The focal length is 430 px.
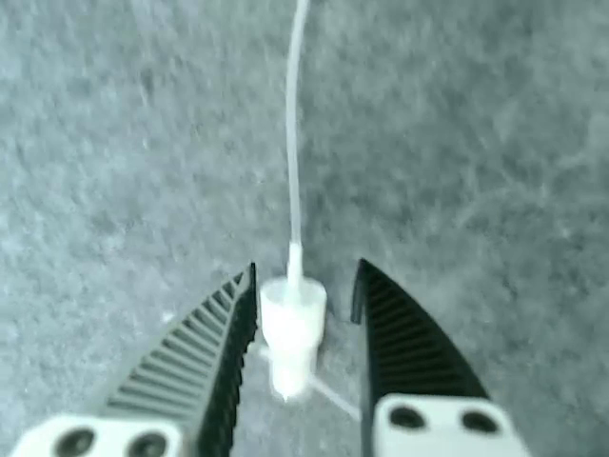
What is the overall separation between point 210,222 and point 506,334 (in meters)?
0.119

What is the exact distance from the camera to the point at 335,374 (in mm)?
170

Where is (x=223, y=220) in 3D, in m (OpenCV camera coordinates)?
(-0.029, -0.004, 0.153)

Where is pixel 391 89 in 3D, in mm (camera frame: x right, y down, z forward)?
(29, -47, 142)

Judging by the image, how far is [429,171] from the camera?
14.9 centimetres

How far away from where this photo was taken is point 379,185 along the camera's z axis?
149 mm

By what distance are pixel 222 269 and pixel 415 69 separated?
9.6 centimetres

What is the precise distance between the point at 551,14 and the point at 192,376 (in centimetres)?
14.8

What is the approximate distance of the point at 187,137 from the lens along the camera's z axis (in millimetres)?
147

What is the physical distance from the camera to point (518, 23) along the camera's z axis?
0.445 feet

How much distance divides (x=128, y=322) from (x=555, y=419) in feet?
0.570

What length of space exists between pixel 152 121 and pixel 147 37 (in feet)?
0.086

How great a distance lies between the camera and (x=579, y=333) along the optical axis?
0.163m

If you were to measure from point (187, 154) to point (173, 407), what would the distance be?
0.091 meters

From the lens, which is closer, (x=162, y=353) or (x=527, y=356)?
(x=162, y=353)

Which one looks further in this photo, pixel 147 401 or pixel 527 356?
pixel 527 356

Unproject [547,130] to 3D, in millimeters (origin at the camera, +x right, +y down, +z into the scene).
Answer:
(82, -34, 144)

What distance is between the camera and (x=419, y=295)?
0.161 m

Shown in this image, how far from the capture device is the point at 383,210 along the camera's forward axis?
15.2 centimetres

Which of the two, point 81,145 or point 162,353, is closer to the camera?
point 162,353

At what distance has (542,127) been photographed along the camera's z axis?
14.4 cm
